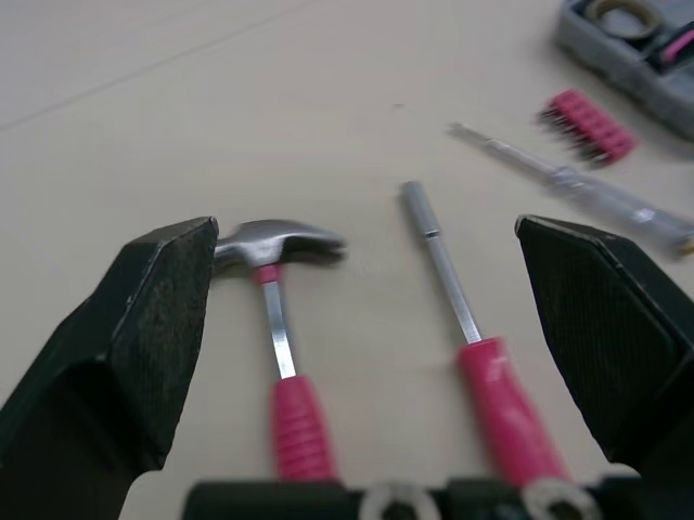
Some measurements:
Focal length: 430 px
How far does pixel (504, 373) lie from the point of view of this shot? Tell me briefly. 16.2cm, roughly.
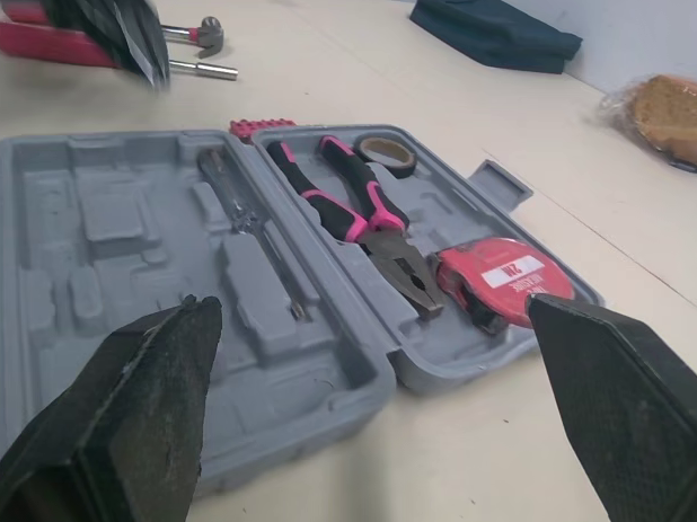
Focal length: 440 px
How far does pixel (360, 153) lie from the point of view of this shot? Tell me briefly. 30.3cm, roughly.
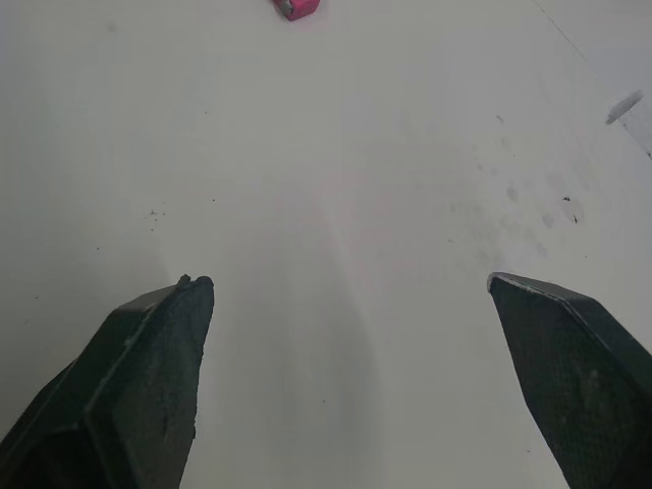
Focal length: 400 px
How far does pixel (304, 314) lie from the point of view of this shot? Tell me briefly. 12.9cm, roughly.
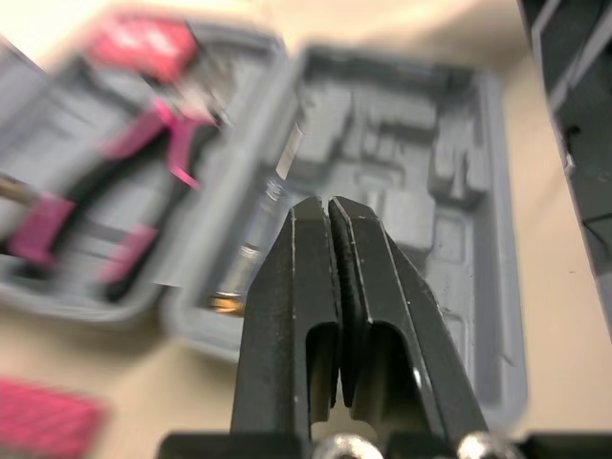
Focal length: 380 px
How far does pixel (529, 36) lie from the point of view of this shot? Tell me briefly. 29.0cm, roughly.
